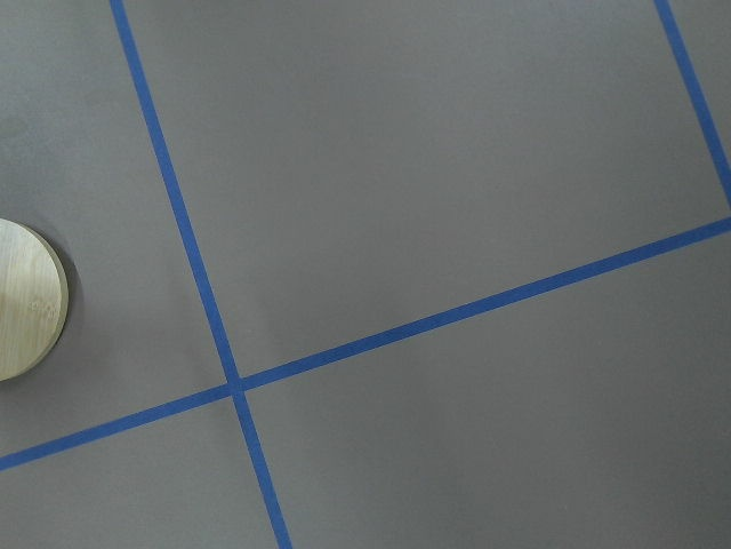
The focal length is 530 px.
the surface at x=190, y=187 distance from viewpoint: 16.5 inches
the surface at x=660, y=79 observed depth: 15.8 inches
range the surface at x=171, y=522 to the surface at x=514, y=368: 11.4 inches
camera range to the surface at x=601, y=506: 15.5 inches
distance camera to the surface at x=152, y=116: 16.6 inches
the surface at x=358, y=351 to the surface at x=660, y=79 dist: 12.2 inches
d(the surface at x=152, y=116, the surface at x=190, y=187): 2.6 inches
